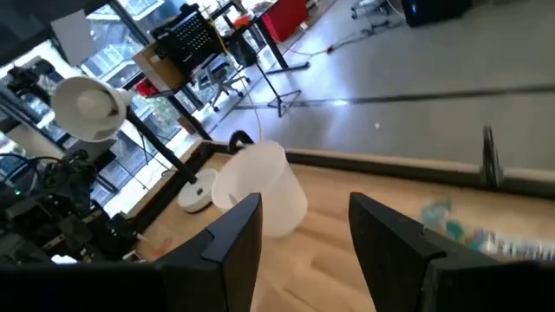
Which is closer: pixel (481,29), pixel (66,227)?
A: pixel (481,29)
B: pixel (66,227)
B
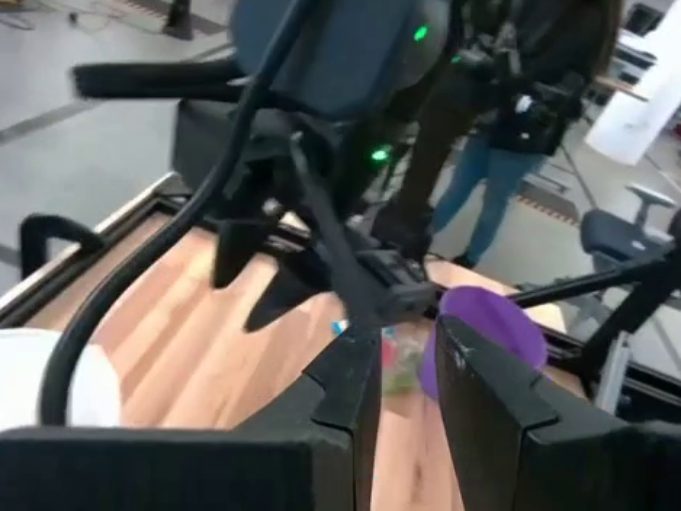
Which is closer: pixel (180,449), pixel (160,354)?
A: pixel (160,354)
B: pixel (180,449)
B
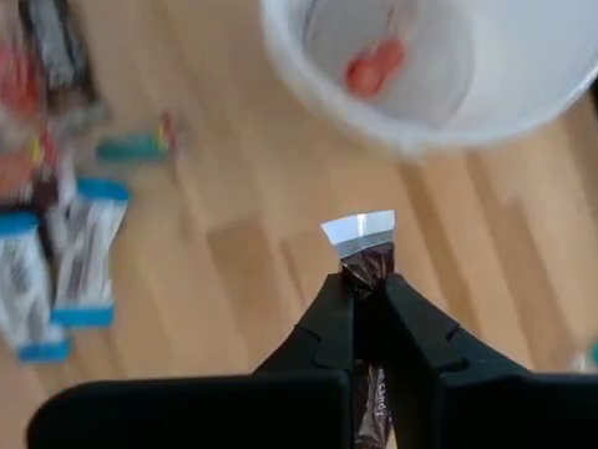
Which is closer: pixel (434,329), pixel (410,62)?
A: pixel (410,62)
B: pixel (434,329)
B
